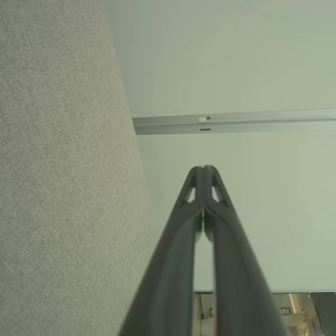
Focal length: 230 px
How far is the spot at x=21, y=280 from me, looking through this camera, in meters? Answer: About 0.176 m
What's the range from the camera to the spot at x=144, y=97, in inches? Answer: About 26.7 in
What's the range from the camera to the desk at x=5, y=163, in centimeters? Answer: About 16.3 cm
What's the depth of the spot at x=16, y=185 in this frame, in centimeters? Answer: About 17.2 cm
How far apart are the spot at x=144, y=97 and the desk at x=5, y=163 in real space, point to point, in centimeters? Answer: About 55.5 cm
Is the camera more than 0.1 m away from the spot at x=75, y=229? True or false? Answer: True
